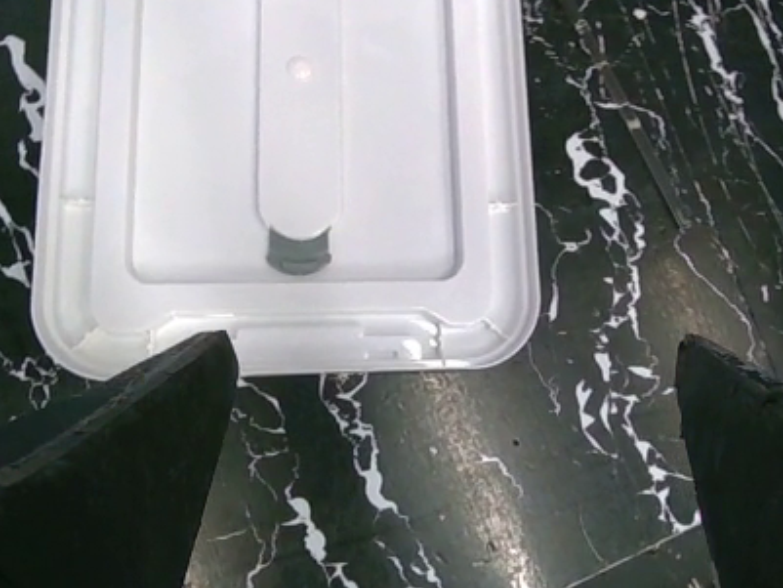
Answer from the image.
fingers to the white plastic lid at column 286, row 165 forward along the approach axis:
17.9 cm.
the white plastic lid lateral offset from jaws:
8.1 cm left.
